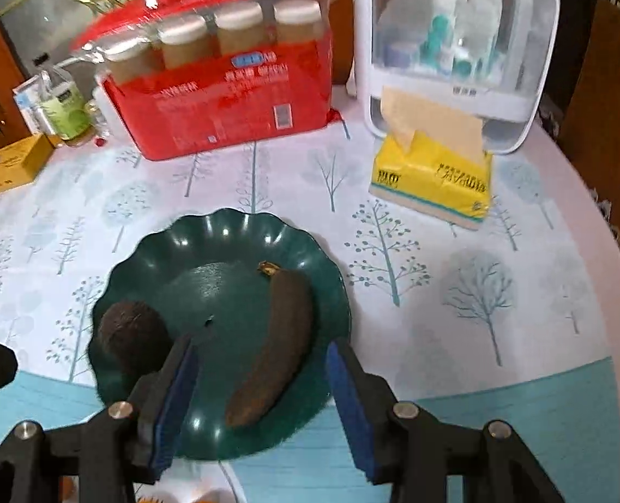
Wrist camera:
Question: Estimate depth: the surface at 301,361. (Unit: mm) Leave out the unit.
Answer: 258

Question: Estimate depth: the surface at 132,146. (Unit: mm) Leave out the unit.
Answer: 471

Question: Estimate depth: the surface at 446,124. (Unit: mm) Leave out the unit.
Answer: 338

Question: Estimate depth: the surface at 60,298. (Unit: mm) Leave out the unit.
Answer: 308

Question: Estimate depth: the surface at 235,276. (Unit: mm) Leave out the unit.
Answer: 317

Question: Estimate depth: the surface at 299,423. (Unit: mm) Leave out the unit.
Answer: 219

